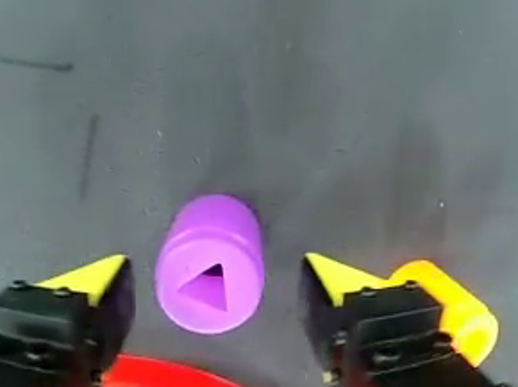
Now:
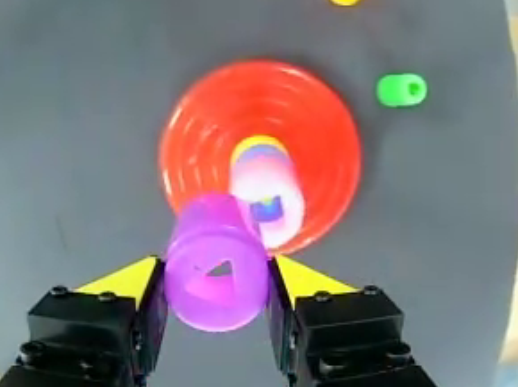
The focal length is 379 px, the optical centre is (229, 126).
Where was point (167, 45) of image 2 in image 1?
[38, 270]
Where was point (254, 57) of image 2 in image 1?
[188, 362]
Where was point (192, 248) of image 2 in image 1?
moved
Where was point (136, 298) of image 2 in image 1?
on the gripper
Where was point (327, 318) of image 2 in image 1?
on the gripper
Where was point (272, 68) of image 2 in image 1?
out of view
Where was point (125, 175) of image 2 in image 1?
out of view
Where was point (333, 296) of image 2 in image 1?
on the gripper
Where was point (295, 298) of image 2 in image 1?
on the gripper
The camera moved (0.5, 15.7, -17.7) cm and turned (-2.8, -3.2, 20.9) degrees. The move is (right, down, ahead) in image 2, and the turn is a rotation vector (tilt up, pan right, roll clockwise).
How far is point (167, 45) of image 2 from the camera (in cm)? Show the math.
In image 1: (38, 270)
Lens distortion: too large to triangulate
Estimated depth ≈ 33.3 cm
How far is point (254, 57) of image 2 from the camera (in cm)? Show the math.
In image 1: (188, 362)
Lens distortion: too large to triangulate
Estimated depth ≈ 32.6 cm
